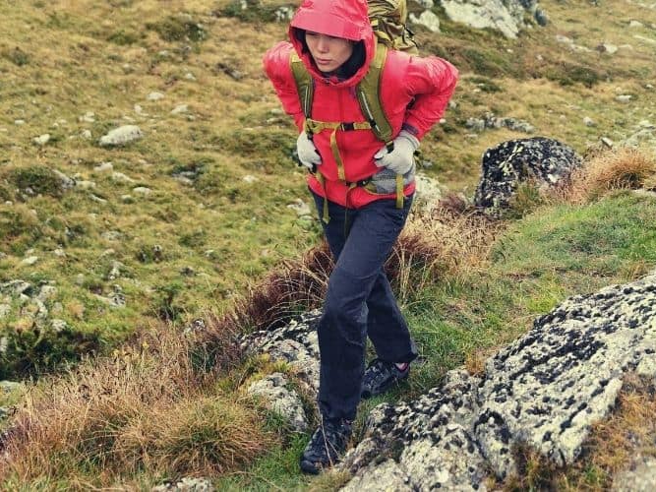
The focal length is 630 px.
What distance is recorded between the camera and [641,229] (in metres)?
7.48

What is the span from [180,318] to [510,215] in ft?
18.4

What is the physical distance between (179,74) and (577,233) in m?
14.0

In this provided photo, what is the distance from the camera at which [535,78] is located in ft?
80.0

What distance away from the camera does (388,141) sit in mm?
4305

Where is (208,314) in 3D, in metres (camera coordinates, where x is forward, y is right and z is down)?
(7.33, -1.42, 0.81)

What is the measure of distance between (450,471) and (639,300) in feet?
6.23

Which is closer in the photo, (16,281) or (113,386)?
(113,386)

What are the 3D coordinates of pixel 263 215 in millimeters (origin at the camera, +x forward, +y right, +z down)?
(12478, -1306, -601)

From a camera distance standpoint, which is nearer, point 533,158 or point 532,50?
point 533,158

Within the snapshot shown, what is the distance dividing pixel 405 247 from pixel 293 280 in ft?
4.41

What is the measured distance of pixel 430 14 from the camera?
25.8 metres

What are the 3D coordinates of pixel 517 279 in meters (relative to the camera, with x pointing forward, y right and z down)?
(6.83, 2.01, 0.36)

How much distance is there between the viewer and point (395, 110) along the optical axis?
13.8ft

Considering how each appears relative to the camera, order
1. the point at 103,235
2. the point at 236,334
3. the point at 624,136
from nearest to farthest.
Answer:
the point at 236,334, the point at 103,235, the point at 624,136

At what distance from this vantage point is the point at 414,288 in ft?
22.6

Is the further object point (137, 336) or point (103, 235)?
point (103, 235)

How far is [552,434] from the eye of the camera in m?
3.62

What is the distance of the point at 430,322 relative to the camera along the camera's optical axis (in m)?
6.12

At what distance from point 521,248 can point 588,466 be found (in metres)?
4.74

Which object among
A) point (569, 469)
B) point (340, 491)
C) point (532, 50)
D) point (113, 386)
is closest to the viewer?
point (569, 469)

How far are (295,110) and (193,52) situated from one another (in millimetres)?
17030

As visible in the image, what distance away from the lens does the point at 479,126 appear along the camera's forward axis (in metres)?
18.9
